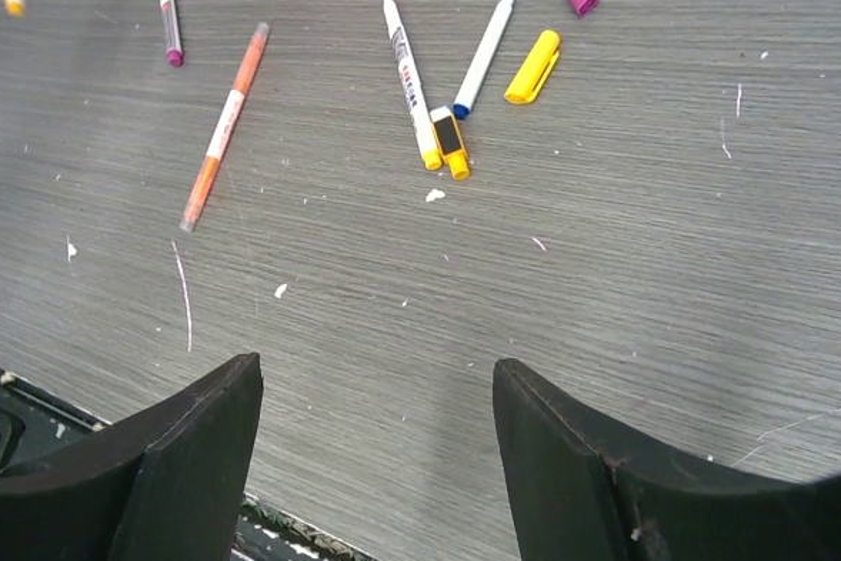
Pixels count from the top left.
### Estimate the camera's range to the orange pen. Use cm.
The depth is 37.7 centimetres.

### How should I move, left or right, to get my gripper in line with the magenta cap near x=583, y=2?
right

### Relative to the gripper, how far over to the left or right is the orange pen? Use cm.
I'd say 9.7 centimetres to the left.

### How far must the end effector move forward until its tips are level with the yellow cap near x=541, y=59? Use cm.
It's 20.8 centimetres.

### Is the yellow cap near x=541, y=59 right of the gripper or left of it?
Right, I think.

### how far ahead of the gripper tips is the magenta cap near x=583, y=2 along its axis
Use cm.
Looks like 22.9 centimetres.

